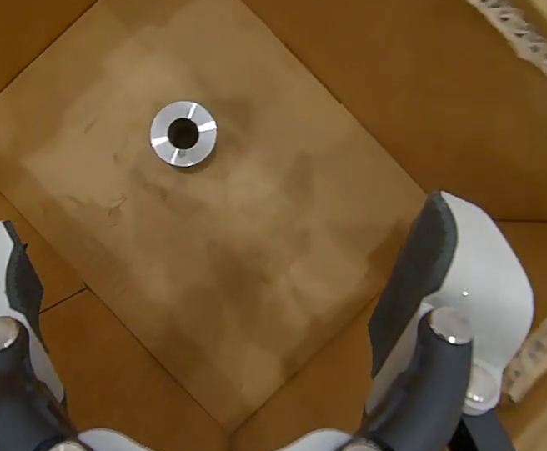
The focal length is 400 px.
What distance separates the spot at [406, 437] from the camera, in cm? 7.2
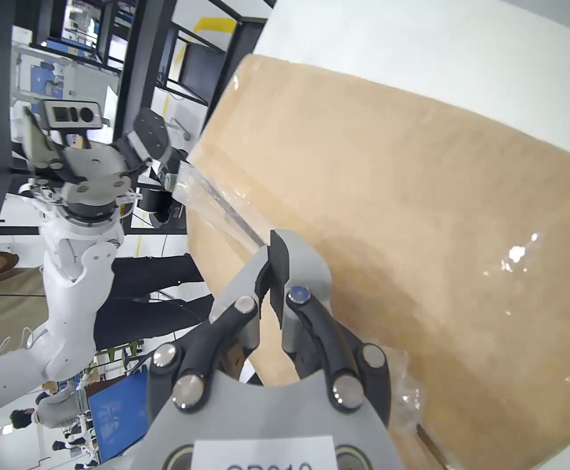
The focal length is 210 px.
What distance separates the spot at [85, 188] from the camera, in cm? 23.5
